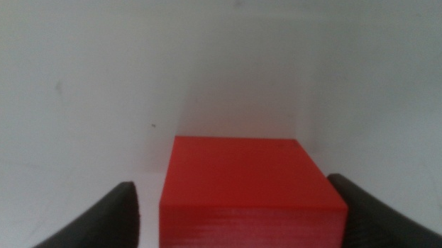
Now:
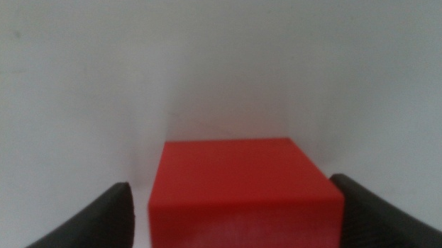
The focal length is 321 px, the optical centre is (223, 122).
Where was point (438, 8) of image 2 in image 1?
out of view
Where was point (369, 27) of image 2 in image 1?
out of view
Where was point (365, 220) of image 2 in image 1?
on the gripper
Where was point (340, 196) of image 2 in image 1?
on the gripper
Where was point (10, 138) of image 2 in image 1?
out of view
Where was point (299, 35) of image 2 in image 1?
out of view
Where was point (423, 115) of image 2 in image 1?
out of view
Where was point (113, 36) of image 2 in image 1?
out of view
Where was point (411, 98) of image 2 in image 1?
out of view
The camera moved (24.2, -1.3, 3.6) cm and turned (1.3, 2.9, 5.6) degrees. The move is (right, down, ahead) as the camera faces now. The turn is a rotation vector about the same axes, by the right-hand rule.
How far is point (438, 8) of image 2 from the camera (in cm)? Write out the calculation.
Same point in image 1: out of view, so can't triangulate
Depth ≈ 14.7 cm
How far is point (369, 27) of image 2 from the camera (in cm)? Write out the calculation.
Same point in image 1: out of view, so can't triangulate
Depth ≈ 14.5 cm
